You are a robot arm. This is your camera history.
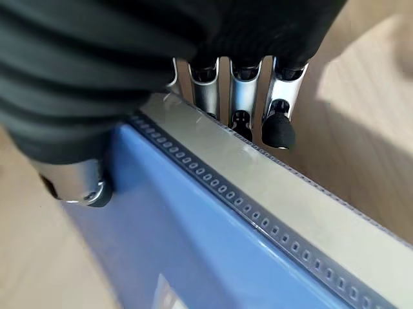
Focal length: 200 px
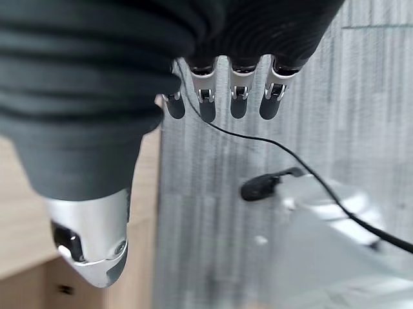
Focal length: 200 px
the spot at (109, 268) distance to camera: 8.1 cm
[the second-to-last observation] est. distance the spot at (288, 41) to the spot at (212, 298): 10.9 cm
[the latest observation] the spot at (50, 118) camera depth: 4.6 cm
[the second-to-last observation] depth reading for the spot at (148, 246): 11.1 cm
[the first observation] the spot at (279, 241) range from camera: 6.6 cm
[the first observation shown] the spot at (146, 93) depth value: 7.0 cm
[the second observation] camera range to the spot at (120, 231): 7.7 cm
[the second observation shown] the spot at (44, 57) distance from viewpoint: 4.1 cm
